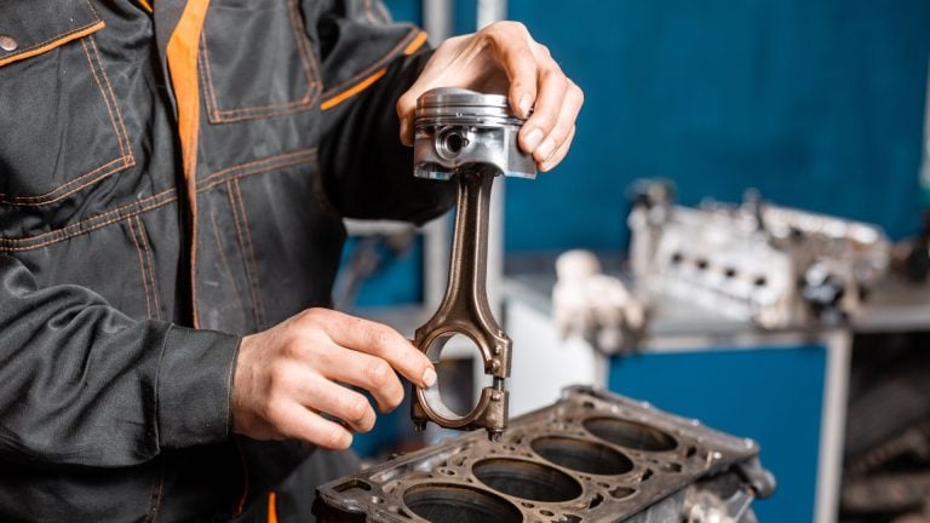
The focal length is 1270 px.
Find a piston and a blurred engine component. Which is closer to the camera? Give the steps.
Piston: at (465, 308), depth ≈ 85.3 cm
Blurred engine component: at (755, 258), depth ≈ 174.3 cm
Comparison: 85.3 < 174.3
Closer: piston
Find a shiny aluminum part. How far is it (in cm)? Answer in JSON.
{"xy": [468, 134], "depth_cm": 84.1}
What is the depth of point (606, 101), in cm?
220.1
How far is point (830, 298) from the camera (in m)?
1.65
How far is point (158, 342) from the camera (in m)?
0.85
